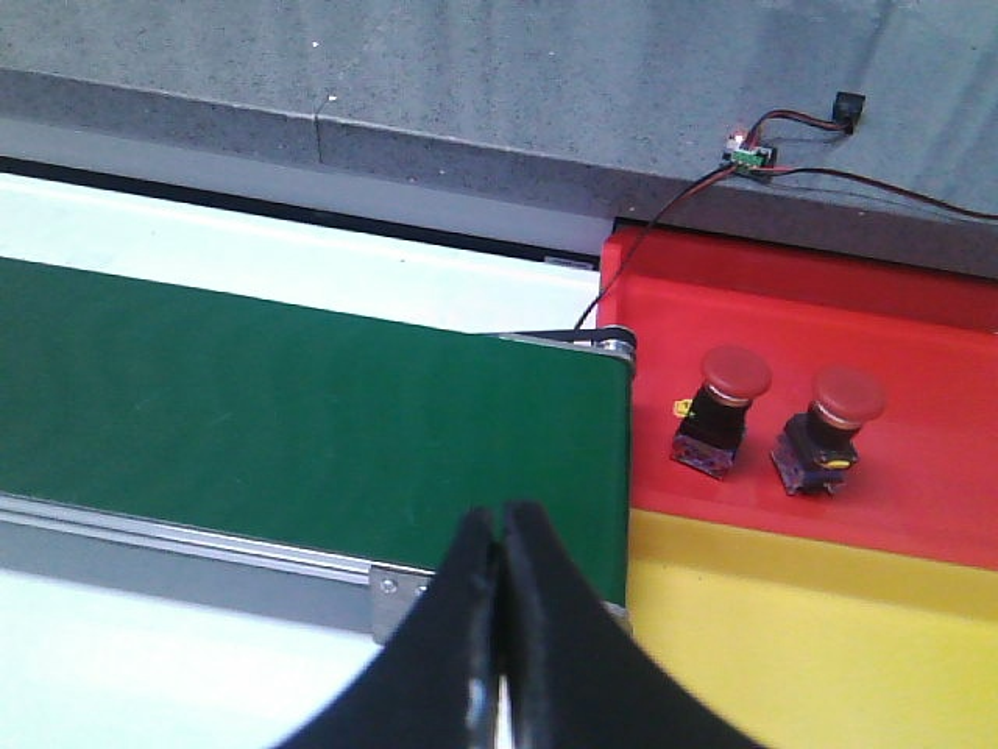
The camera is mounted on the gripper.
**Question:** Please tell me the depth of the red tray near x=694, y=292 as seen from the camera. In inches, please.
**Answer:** 22.9 inches

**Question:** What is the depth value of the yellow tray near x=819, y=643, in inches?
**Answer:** 15.4 inches

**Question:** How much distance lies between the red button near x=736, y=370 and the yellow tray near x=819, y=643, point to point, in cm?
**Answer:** 14.4 centimeters

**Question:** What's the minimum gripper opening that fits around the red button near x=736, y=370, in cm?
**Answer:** 3.6 centimeters

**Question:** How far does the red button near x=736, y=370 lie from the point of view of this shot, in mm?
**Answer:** 418 millimeters

